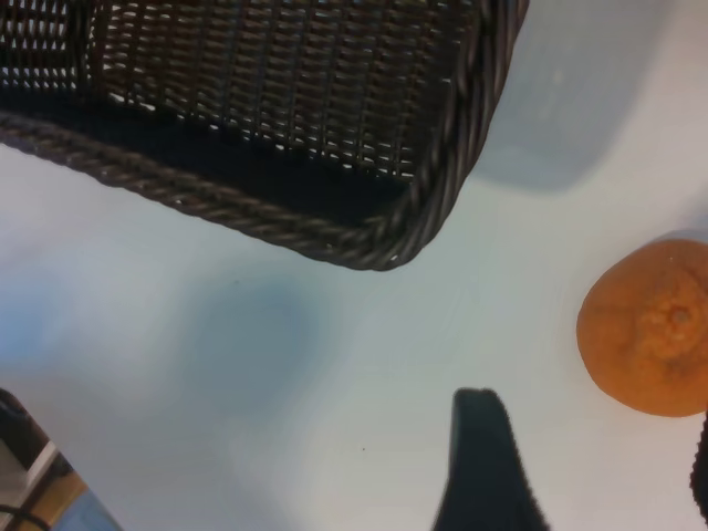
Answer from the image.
(1) i need the depth for the spot at pixel <538, 419>
Tell me briefly.
Solution: Around 13.4 inches.
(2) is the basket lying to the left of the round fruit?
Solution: yes, it is
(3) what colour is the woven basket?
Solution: the woven basket is dark brown.
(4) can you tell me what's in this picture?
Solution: a wicker basket and a round orange fruit sit on a pale tabletop, with dark gripper fingers poking in at the edge.
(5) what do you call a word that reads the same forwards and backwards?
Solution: a palindrome
(6) What depth does the camera see the orange at <649, 329> at? Tell me briefly.
Solution: About 10.5 inches from the camera.
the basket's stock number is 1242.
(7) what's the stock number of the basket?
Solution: 1242
